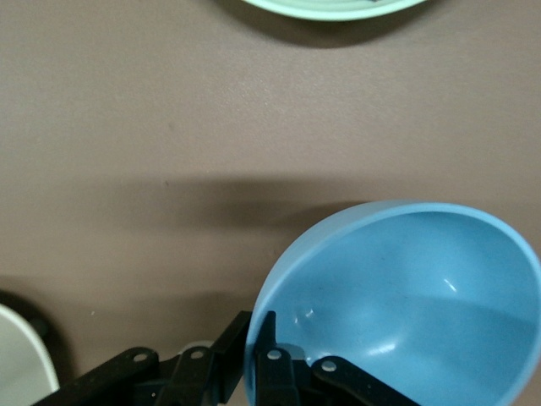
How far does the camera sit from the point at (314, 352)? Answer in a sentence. Looking through the camera, the point at (314, 352) is about 0.174 metres away.
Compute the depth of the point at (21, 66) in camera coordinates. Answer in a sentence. From the lens, the point at (21, 66) is about 0.179 metres away.
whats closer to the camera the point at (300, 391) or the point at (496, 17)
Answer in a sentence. Of the point at (300, 391) and the point at (496, 17), the one in front from the camera's view is the point at (300, 391).
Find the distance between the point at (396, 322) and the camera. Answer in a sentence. The depth of the point at (396, 322) is 0.177 metres.
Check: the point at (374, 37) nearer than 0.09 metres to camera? No.
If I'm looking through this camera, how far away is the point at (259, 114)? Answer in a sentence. The camera depth at the point at (259, 114) is 0.178 metres.
